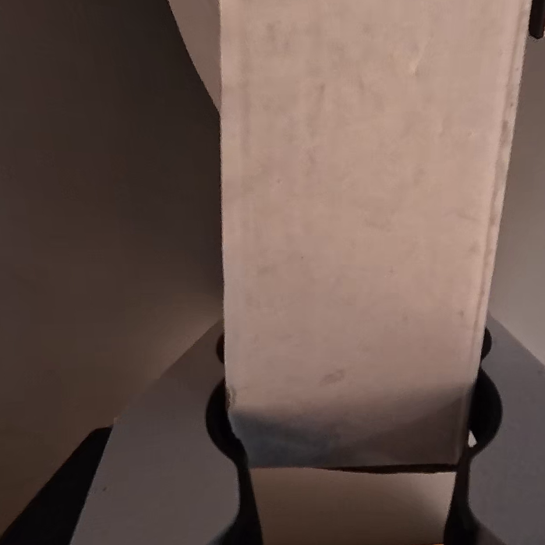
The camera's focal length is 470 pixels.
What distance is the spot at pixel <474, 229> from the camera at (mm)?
86 millimetres, roughly.

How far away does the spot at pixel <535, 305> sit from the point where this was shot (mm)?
Roughly 251 millimetres from the viewpoint.

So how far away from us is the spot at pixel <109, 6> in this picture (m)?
Close to 0.17 metres.

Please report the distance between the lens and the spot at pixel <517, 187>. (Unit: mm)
I'd say 235 millimetres.

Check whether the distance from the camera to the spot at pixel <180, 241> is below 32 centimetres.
yep

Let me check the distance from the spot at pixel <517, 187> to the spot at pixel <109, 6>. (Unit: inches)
My estimate is 7 inches.

